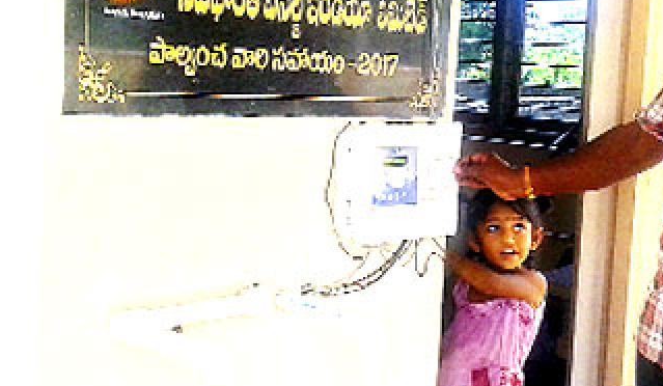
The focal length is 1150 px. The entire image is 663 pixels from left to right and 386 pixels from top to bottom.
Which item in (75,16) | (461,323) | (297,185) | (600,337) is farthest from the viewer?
(600,337)

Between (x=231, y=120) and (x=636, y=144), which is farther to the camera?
(x=636, y=144)

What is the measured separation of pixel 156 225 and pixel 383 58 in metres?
0.51

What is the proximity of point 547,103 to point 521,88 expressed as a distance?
141 millimetres

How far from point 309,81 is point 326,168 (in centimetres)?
15

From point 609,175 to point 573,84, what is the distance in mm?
1258

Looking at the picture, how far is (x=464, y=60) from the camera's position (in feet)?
12.5

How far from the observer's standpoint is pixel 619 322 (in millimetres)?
2781

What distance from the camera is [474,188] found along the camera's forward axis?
225 centimetres

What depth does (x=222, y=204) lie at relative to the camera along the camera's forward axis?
5.73 ft

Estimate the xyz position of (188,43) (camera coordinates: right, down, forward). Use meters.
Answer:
(-0.20, -0.22, 1.67)

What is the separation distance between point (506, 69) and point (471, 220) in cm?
140

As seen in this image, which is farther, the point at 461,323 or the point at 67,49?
the point at 461,323

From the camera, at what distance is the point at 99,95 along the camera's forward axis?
1.59m

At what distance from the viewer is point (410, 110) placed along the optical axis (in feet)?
6.57

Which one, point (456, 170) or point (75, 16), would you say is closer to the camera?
point (75, 16)

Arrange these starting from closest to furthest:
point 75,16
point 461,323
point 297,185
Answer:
1. point 75,16
2. point 297,185
3. point 461,323

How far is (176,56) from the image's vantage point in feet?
5.44

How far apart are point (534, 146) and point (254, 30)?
195cm

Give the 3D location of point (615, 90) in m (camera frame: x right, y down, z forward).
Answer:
(0.70, -0.25, 2.79)

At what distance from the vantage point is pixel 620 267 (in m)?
2.78

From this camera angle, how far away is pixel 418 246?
205cm

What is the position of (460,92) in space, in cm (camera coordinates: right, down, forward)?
(44, -34, 389)
